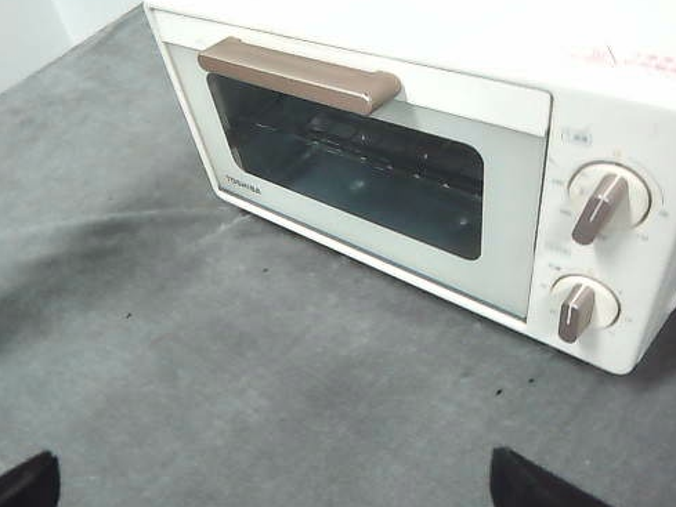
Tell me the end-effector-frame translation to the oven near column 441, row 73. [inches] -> The oven near column 441, row 73 is 3.3 inches right, 2.9 inches up and 8.9 inches forward.
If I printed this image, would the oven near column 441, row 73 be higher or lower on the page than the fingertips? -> In the image, the oven near column 441, row 73 appears higher than the fingertips.
